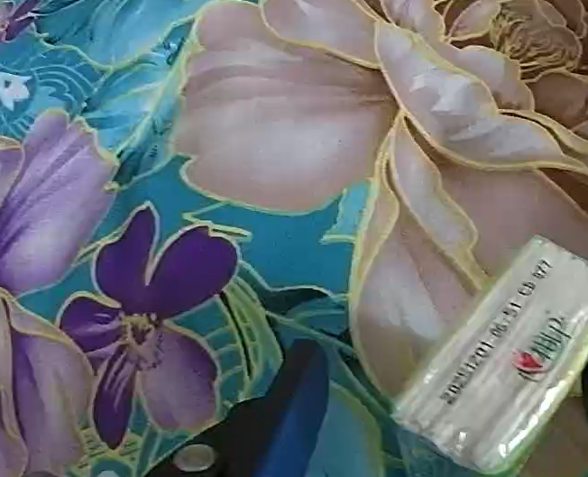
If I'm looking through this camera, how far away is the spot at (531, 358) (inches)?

~3.4 in

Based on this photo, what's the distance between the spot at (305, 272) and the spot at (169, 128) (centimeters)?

~8.3 cm

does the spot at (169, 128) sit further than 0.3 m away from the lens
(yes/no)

no

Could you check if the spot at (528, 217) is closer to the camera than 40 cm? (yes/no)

yes

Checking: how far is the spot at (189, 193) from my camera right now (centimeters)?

~18.7 cm

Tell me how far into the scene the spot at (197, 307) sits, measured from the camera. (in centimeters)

~16.5 cm

